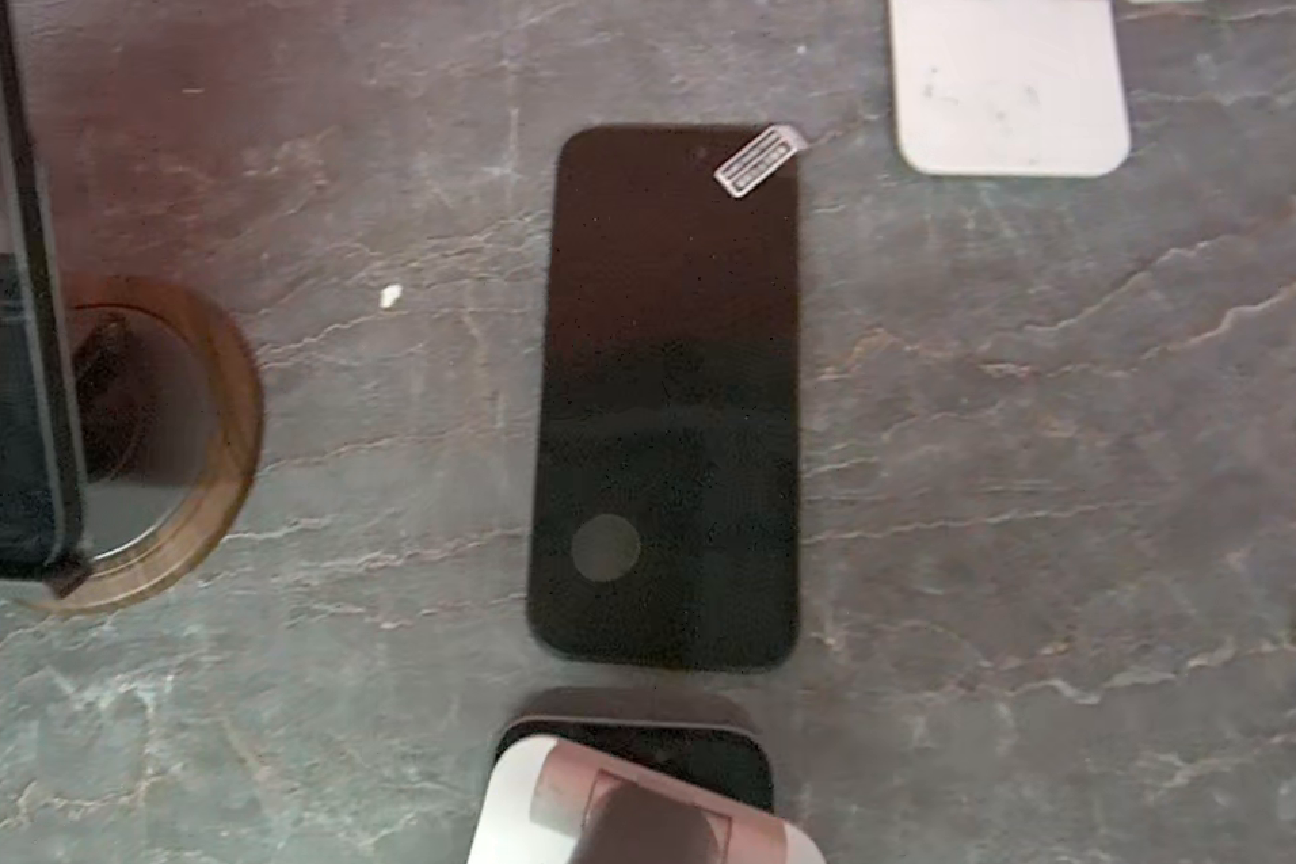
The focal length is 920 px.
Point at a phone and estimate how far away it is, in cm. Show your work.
Location: (664, 455)
Edge pixels: (662, 666), (667, 126)
Size in the image = sqrt((667 - 662)^2 + (666 - 126)^2) = 540 px
Physical size: about 14.8 cm
Depth = focal length * physical size / size in the image = 920 * 14.8 / 540 = 25.2 cm
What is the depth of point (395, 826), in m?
0.233
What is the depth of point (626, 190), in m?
0.272
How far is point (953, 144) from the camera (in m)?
0.272
